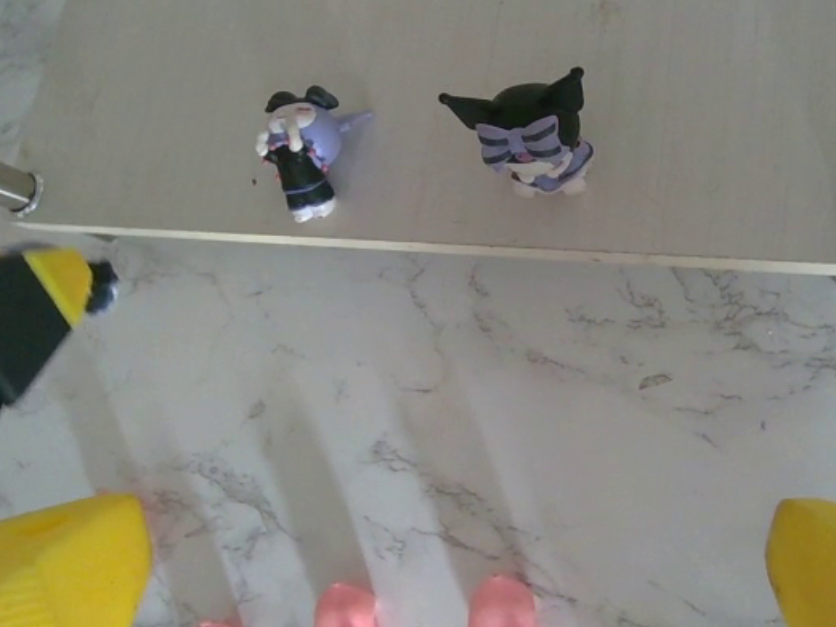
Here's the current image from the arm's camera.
**Question:** To slide the pale board at x=754, y=36 toward the centre of the photo, which side of it should I push, right or left?
A) left
B) right
**Answer:** B

**Question:** To push the pale board at x=754, y=36 off the farther of the photo's left and right edges, which side of it do I poke, right or left?
A) left
B) right
**Answer:** B

